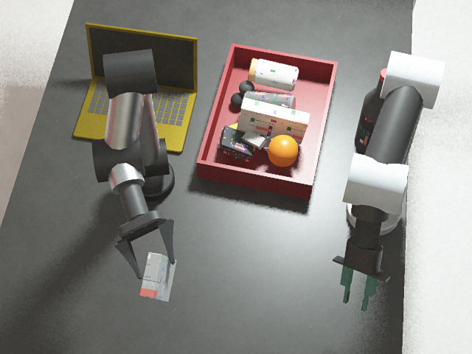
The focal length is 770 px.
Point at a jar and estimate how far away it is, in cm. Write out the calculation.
Position in the image: (273, 74)
Opposite edges: (249, 69), (296, 80)
Apparent span = √((296 − 249)² + (80 − 69)²) = 48 px
True span ≈ 12.8 cm
Distance = focal length × true span ÷ apparent span = 770 × 12.8 ÷ 48 = 205.3 cm
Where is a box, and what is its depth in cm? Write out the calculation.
Position in the image: (158, 277)
Opposite edges: (153, 299), (162, 255)
Apparent span = √((162 − 153)² + (299 − 255)²) = 45 px
True span ≈ 8.6 cm
Distance = focal length × true span ÷ apparent span = 770 × 8.6 ÷ 45 = 147.2 cm
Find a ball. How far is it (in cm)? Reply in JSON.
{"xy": [245, 87], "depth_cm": 208.8}
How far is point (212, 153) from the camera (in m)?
2.066
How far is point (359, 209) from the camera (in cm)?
159.7
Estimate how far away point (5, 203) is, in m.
2.787
